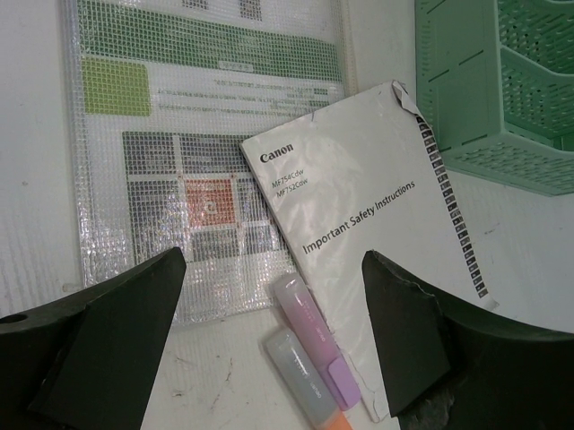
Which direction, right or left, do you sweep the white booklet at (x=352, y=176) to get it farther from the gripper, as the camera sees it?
Right

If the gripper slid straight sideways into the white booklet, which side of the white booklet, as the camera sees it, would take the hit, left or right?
Left

